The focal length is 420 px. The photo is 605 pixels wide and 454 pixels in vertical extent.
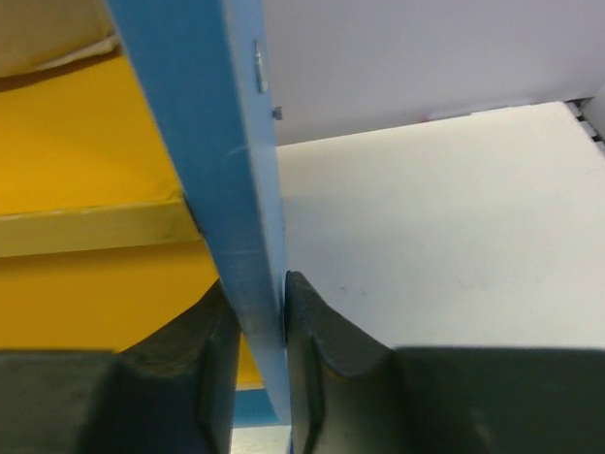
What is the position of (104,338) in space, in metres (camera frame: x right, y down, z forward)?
(-0.092, 0.052, 0.188)

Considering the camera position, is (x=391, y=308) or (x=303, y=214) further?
(x=303, y=214)

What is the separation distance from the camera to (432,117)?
0.46 meters

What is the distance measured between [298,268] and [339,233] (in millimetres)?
51

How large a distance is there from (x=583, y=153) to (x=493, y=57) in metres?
0.13

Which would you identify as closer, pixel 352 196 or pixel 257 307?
pixel 257 307

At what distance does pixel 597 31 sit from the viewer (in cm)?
39.9

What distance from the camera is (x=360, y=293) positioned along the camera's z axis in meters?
0.35

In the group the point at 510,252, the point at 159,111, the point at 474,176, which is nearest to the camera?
the point at 159,111

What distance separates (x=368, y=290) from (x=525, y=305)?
4.78 inches

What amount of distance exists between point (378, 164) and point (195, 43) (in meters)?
0.38

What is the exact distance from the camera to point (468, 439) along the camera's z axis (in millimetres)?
31

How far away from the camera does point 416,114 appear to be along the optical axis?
1.482 ft

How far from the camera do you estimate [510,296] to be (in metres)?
0.34

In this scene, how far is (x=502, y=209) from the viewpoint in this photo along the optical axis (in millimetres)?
389

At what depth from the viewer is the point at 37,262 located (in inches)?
8.31

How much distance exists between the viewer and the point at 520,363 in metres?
0.04

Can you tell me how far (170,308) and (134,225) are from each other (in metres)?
0.11

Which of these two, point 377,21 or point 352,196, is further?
point 352,196

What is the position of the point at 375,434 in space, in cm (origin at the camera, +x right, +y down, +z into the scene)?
(0.7, 2.1, 4.3)

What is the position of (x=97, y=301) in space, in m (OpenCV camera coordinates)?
(-0.101, 0.036, 0.199)

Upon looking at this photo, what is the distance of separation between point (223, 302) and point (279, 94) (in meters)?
0.32

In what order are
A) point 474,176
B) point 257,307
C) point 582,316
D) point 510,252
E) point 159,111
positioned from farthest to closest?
point 474,176 → point 510,252 → point 582,316 → point 257,307 → point 159,111
